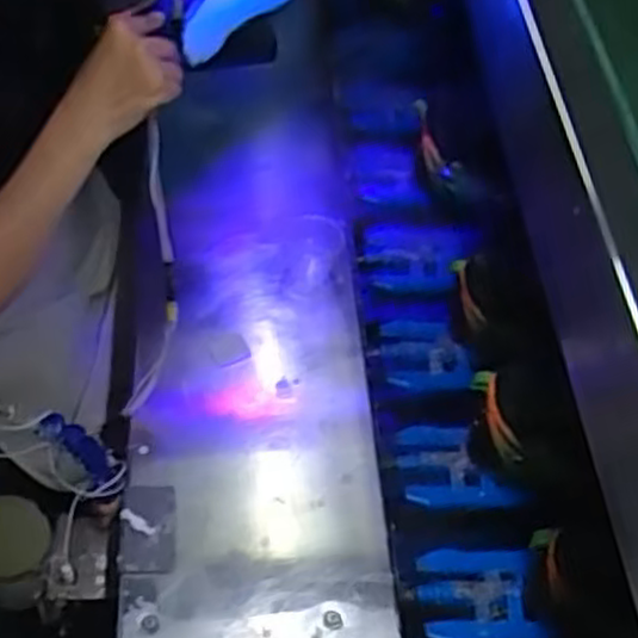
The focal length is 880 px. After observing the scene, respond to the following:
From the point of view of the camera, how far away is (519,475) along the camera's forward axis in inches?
33.33

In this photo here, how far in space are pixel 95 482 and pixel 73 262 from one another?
399 mm

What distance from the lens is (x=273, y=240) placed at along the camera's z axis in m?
1.009

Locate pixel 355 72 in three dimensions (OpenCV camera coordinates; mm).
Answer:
(53, -361, 1374)

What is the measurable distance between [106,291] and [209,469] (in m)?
0.373

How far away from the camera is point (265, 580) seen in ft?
2.456

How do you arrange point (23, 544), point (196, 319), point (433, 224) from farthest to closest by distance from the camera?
point (433, 224)
point (196, 319)
point (23, 544)

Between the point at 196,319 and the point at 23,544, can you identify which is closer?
the point at 23,544

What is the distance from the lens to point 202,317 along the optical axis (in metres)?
0.951

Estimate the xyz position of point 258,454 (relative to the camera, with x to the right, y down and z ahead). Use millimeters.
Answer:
(-60, 134, 840)

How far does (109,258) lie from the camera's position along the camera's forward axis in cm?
111.2

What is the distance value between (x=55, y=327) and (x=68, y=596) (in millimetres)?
375

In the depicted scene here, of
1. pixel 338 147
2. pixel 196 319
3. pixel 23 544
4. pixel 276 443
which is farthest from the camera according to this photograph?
pixel 338 147

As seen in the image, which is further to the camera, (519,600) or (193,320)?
(193,320)

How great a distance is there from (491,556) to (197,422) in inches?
12.30

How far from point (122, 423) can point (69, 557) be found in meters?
0.135

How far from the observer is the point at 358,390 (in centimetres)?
87.3

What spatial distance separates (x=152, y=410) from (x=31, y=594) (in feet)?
0.683

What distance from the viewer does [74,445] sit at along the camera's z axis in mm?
713

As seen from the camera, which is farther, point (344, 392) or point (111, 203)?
point (111, 203)

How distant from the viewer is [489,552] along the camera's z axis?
0.816 metres

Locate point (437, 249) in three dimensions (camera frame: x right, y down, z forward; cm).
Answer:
(14.1, -7.8, 107.9)

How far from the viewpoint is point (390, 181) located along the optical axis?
116.0 cm
